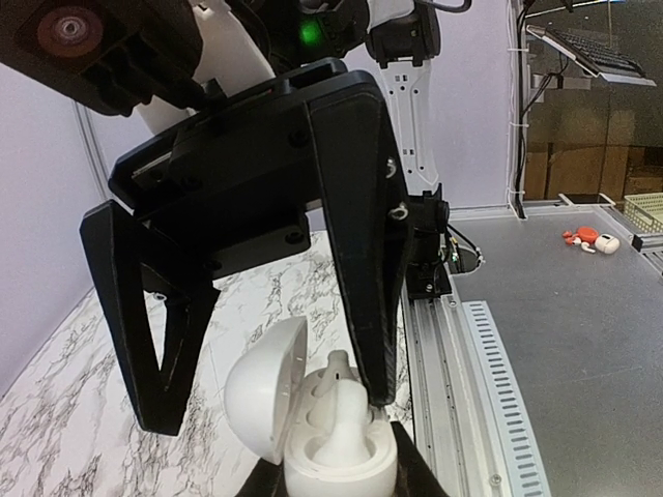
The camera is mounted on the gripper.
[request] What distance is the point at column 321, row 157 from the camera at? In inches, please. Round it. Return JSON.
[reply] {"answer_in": 3}
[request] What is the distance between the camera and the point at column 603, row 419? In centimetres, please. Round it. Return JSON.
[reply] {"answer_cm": 28}
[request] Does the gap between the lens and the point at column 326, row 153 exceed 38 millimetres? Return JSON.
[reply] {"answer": true}
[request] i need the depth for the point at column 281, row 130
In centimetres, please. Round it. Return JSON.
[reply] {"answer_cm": 10}
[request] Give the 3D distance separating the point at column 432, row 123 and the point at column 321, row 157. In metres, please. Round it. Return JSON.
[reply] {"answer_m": 0.66}
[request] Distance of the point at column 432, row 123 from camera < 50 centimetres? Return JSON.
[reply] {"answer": false}
